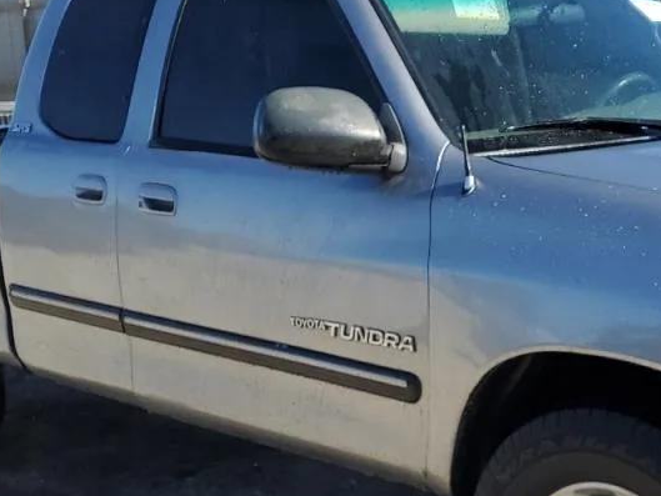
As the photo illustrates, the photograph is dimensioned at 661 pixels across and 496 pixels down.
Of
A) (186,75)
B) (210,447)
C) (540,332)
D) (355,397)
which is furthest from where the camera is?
(210,447)

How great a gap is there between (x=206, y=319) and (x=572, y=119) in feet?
4.08

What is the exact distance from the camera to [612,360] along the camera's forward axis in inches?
117

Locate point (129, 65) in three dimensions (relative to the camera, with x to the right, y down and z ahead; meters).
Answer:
(-0.65, -0.59, 4.45)

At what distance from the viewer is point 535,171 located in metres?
3.25

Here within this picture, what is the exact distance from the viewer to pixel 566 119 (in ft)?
11.9

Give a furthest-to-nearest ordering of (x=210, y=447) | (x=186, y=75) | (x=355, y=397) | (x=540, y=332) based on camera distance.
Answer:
(x=210, y=447), (x=186, y=75), (x=355, y=397), (x=540, y=332)

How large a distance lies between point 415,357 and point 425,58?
0.85 metres

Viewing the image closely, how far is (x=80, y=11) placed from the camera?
15.6 feet

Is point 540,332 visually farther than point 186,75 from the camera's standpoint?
No

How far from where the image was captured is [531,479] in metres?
3.11

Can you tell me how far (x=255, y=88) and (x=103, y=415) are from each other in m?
2.85

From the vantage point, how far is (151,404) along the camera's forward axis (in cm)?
438

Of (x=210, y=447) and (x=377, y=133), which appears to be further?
(x=210, y=447)

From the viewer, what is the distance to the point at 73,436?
20.1 ft

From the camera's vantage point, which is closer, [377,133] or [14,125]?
[377,133]

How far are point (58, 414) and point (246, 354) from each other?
2857 mm

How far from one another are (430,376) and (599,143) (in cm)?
79

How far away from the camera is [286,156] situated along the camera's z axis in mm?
3447

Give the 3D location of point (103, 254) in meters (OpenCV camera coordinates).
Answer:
(-0.73, 0.02, 4.38)

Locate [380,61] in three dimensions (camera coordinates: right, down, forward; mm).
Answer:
(139, -507, 3619)

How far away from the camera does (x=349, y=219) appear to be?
139 inches

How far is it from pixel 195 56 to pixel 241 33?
8.2 inches
